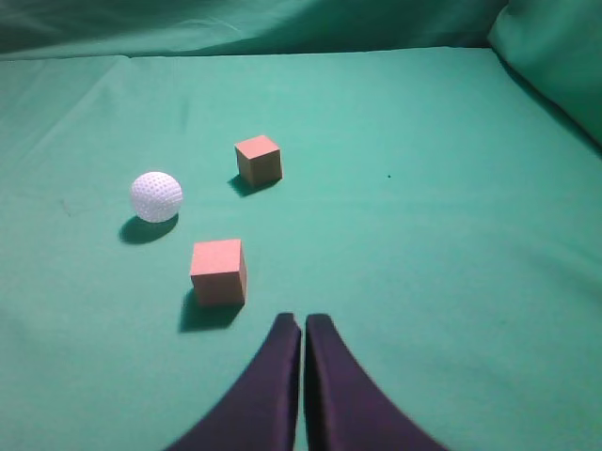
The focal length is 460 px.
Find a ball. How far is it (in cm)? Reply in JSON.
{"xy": [157, 196], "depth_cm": 34.8}
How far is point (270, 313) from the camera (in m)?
0.290
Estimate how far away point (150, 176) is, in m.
0.357
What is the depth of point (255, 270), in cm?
32.2
